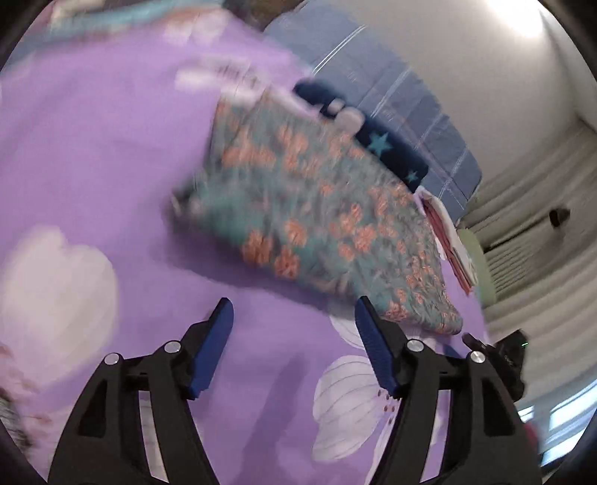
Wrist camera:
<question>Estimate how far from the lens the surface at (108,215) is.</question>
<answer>10.1 centimeters</answer>
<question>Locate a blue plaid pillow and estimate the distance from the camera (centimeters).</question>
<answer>(392,86), 79.9 centimeters</answer>
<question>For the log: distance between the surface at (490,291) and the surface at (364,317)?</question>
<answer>137.3 centimeters</answer>
